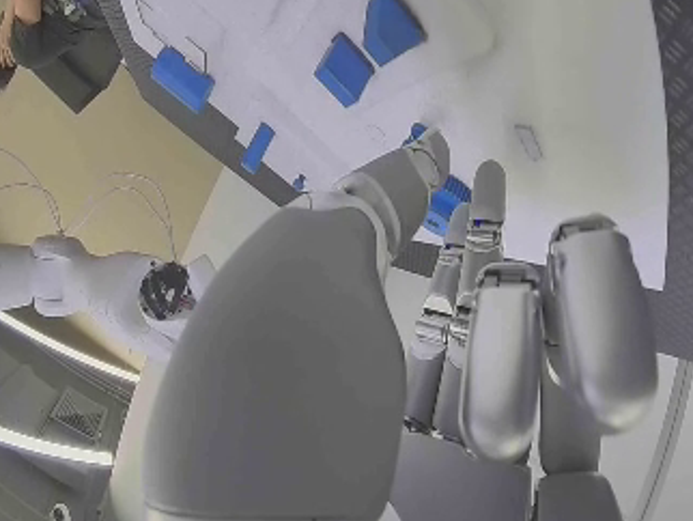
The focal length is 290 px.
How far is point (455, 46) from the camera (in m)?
0.10
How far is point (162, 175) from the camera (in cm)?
116.7
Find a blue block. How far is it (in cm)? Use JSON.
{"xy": [392, 29], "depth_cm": 8.9}
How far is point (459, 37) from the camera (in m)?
0.09
